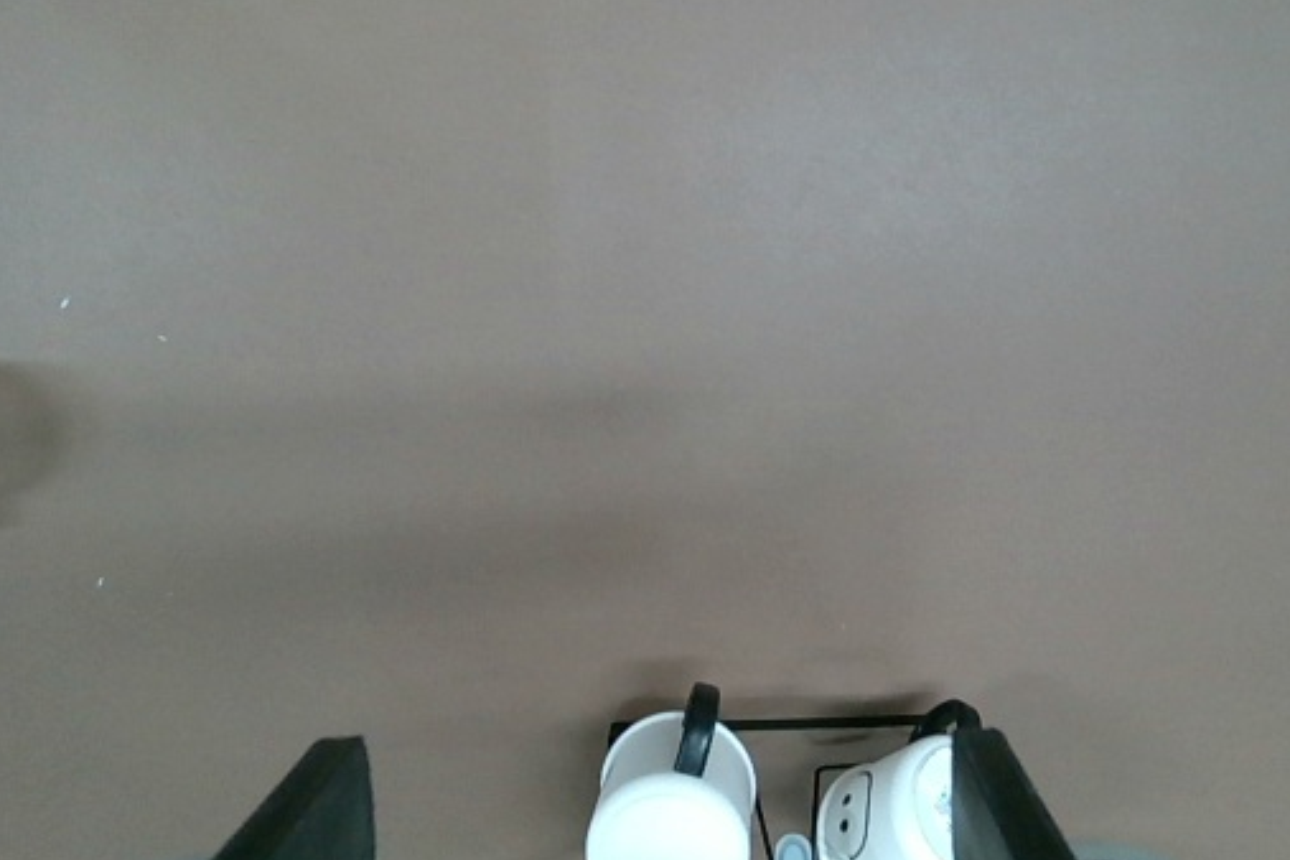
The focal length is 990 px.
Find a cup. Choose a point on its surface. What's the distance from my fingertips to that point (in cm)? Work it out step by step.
Where the fingertips would meet: pixel (664, 749), depth ≈ 16.4 cm
Cup: pixel (667, 838), depth ≈ 51.1 cm
Forward = object depth − fingertip depth = 51.1 − 16.4 = 34.7 cm
Right of the fingertips ≈ -2.1 cm
Down from the fingertips ≈ 17.4 cm
Distance = √(forward² + right² + down²) = √(34.7² + (-2.1)² + 17.4²) = 38.9 cm
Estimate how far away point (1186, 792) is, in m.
0.656
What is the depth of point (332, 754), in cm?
14.0
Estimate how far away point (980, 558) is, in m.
0.635
